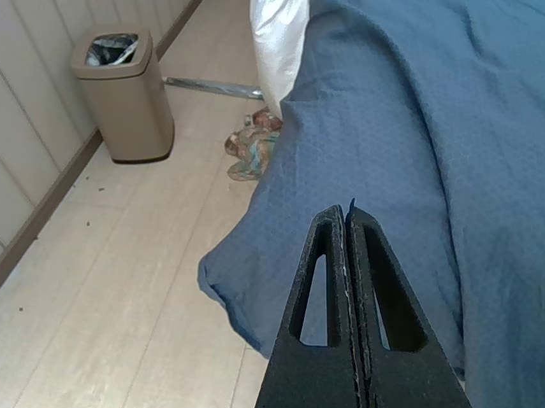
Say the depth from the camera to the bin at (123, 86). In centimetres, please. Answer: 103.9 centimetres.
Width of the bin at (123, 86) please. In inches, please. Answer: 7.8 inches.
